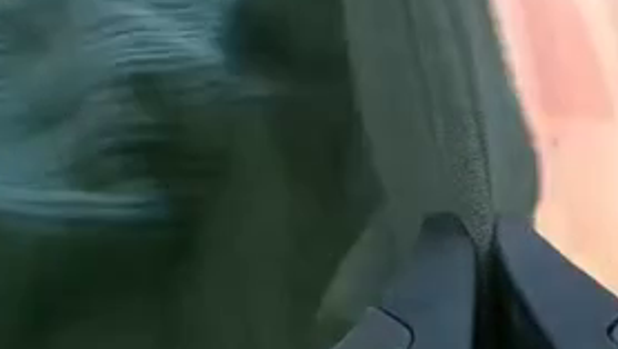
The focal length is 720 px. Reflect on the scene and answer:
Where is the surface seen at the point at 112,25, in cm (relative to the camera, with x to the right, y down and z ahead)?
(-6.5, -5.0, 24.6)

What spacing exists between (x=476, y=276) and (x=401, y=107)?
0.142 ft

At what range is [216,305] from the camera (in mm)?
209

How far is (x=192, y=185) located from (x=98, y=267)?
3.5 cm

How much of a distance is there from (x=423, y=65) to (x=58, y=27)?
0.177 meters

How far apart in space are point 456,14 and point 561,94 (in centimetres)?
17.8

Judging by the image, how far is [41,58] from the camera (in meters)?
0.250

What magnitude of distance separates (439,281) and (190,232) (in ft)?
0.481

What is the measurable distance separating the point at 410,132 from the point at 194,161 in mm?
120

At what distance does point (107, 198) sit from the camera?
0.706ft

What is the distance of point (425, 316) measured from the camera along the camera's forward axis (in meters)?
0.072

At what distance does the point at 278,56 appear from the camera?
23.8 cm

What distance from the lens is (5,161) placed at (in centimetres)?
22.6

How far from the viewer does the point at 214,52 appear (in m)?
0.240

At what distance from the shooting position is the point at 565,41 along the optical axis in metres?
0.286

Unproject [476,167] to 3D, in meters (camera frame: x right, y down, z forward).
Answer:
(0.025, -0.001, 0.104)

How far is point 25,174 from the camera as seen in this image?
0.727 feet

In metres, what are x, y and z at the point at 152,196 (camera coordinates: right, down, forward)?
(-0.045, 0.006, 0.220)

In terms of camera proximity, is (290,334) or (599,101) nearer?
(290,334)
